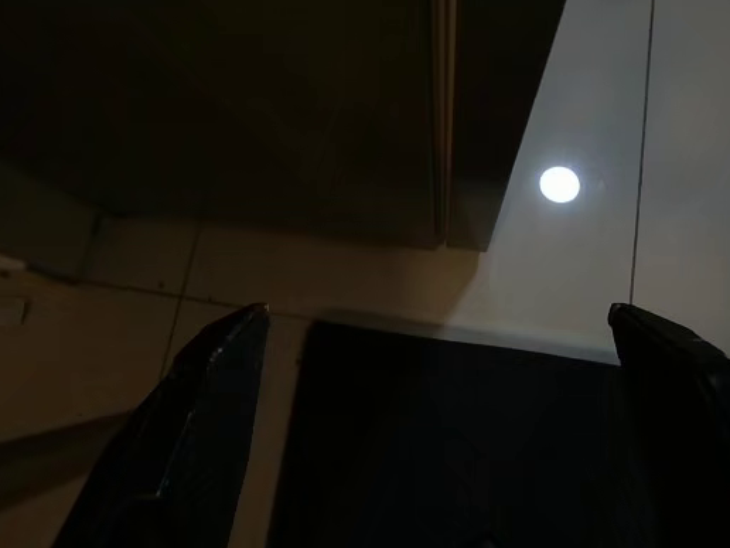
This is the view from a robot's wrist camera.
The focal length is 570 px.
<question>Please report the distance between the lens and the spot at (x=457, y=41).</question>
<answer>About 223 millimeters.</answer>
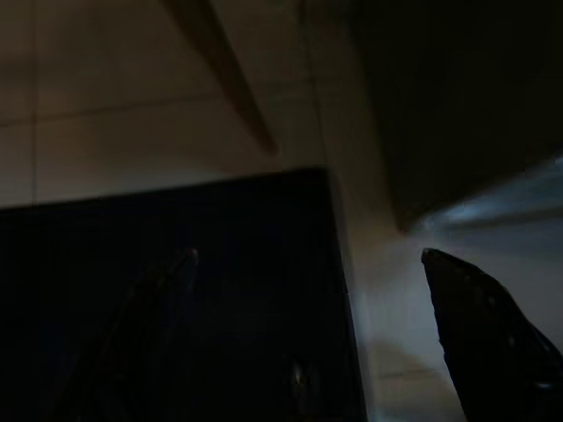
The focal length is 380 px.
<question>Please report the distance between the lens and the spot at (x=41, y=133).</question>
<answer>About 737 millimeters.</answer>
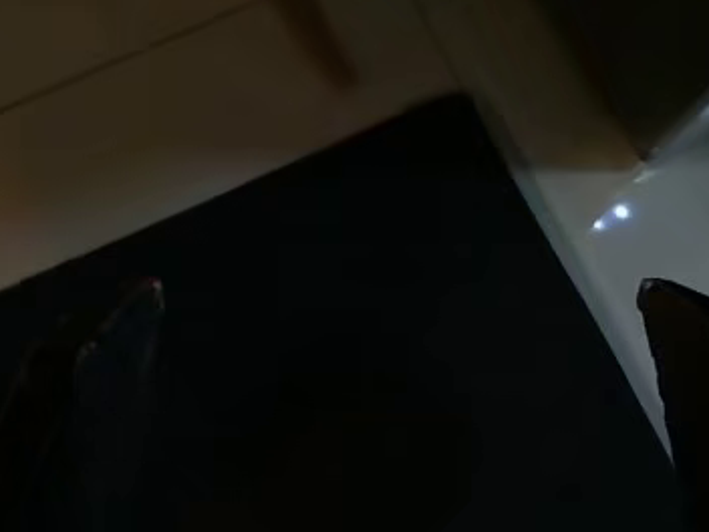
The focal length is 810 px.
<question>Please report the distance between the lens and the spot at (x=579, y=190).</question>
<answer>About 705 millimeters.</answer>
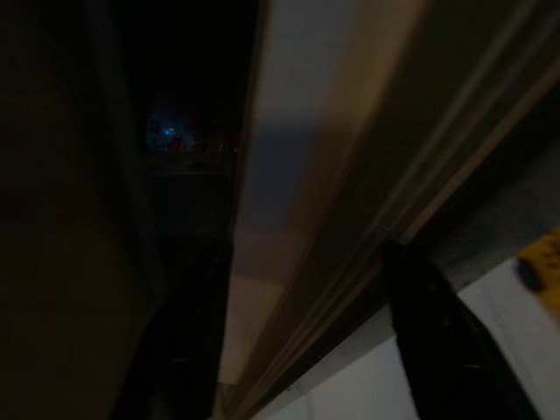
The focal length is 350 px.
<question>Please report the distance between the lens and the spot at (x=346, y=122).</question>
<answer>About 95 millimeters.</answer>
